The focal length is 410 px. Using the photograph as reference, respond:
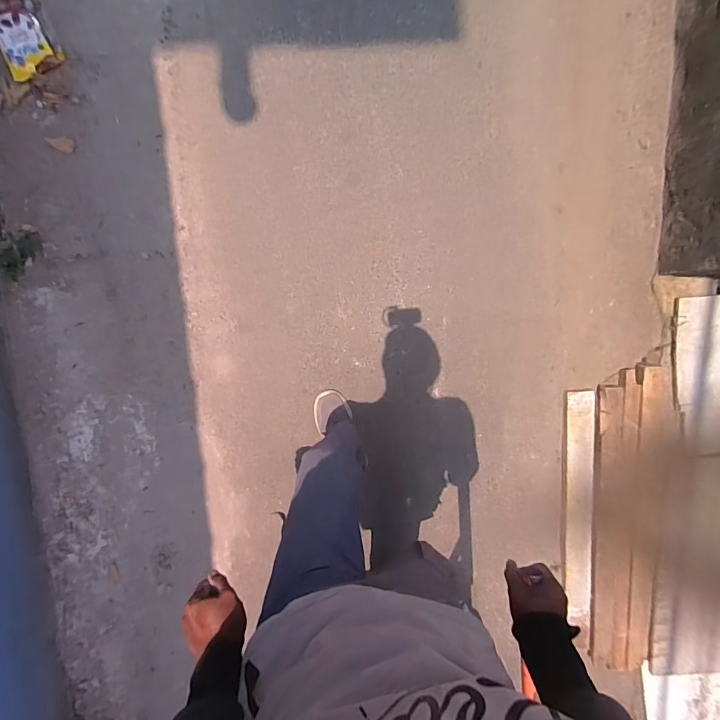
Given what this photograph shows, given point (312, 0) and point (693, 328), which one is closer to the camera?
point (312, 0)

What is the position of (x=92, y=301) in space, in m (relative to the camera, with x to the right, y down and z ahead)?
(-0.773, -0.168, 1.192)

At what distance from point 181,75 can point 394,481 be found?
132.6 cm

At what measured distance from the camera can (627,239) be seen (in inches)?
50.01

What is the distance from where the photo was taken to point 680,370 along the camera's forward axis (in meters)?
1.287

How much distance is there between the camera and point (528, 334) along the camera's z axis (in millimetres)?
1286

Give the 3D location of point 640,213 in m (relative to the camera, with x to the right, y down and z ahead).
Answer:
(0.856, -0.446, 1.257)

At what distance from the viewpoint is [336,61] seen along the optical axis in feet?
3.804

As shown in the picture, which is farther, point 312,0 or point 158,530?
point 158,530

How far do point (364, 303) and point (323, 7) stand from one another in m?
0.820

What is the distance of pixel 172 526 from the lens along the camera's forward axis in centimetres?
130.7

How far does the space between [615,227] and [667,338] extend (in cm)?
38.3

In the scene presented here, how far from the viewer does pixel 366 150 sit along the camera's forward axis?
1190 millimetres

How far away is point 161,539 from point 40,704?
481 mm

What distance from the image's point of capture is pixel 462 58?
1164 millimetres

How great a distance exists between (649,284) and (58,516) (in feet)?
6.438

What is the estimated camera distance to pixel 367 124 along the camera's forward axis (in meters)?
1.178

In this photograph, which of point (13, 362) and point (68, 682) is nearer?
point (13, 362)

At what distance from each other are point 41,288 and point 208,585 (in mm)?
1027

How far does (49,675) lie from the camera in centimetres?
117.5

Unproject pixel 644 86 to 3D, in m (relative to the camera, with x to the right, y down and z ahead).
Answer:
(0.838, -0.805, 1.212)
